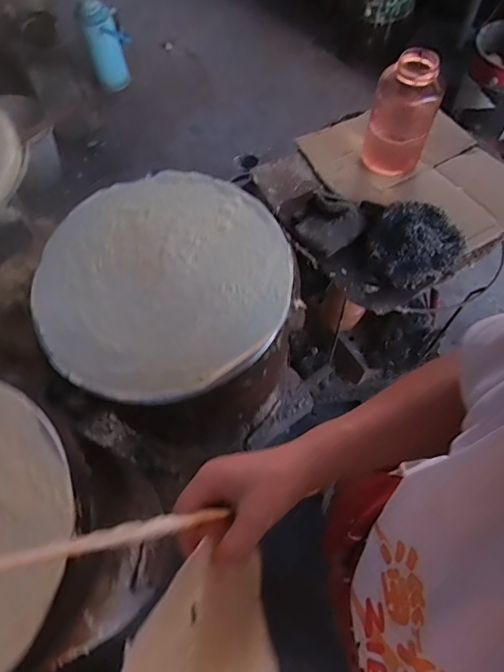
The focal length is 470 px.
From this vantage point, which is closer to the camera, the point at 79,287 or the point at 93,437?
the point at 79,287

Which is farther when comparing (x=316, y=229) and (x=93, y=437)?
(x=93, y=437)

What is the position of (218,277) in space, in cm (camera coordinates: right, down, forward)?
(-4.8, -8.5, 67.5)

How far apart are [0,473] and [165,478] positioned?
1.677ft

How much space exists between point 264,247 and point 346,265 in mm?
195

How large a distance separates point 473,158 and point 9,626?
0.961 m

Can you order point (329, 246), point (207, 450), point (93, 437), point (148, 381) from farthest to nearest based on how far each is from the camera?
point (93, 437)
point (207, 450)
point (329, 246)
point (148, 381)

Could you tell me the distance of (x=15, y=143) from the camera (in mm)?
800

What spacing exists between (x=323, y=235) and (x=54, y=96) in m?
1.644

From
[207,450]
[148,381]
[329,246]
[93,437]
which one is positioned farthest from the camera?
[93,437]

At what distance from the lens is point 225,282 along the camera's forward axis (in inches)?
26.47

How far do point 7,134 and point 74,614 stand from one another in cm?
75.6

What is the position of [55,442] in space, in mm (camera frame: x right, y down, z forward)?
(-232, 127, 554)

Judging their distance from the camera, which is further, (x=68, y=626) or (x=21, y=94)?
(x=21, y=94)

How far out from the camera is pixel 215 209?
2.368 feet

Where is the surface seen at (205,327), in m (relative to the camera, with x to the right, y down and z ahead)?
(-0.064, -0.011, 0.644)

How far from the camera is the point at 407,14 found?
2.350 m

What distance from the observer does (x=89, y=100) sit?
2033mm

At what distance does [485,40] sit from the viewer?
2.083 metres

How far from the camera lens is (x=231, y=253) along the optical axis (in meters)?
0.694

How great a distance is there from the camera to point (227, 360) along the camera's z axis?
2.033 ft

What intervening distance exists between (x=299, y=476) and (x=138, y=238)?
483mm

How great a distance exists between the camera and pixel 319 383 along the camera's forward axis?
3.807 feet
